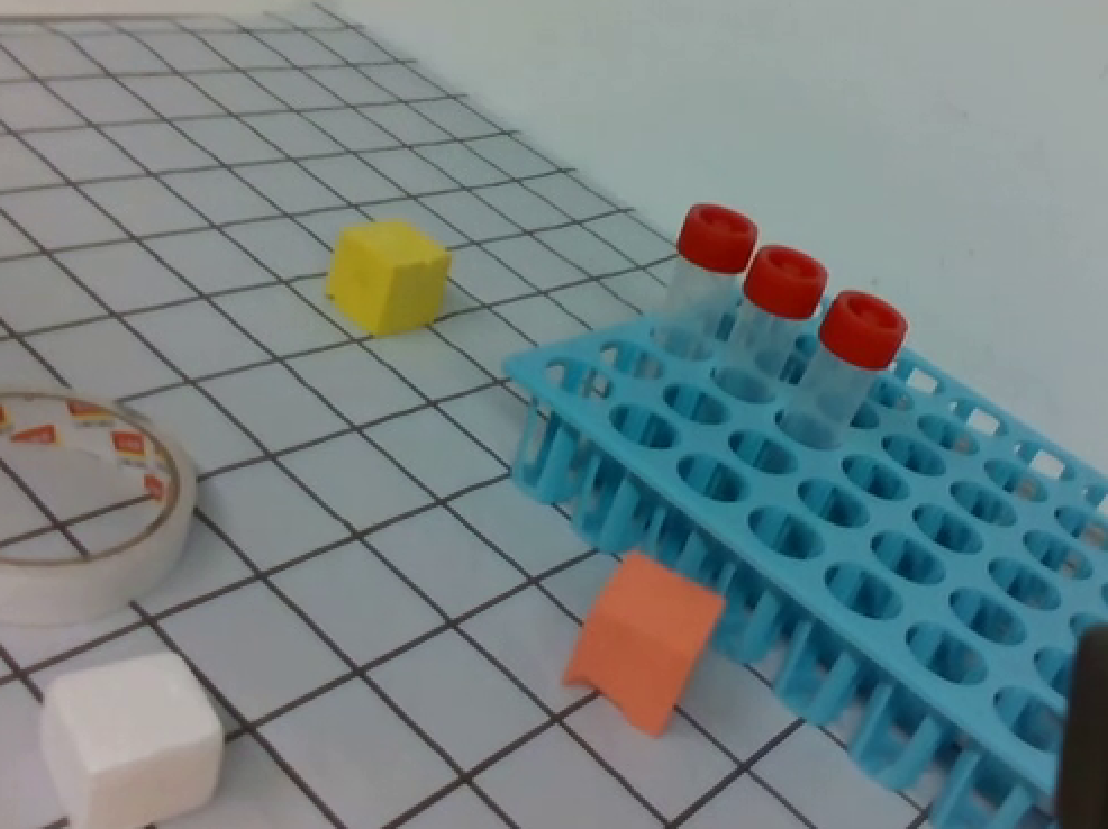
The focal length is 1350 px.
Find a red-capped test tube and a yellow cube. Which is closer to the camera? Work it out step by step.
Red-capped test tube: pixel (864, 331), depth ≈ 48.2 cm
Yellow cube: pixel (389, 268), depth ≈ 54.4 cm
Depths: 48.2 < 54.4
Answer: red-capped test tube
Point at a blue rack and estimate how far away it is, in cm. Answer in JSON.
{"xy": [929, 565], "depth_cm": 47.0}
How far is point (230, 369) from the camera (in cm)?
51.0
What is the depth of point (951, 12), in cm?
63.4
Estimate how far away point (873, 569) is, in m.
0.45
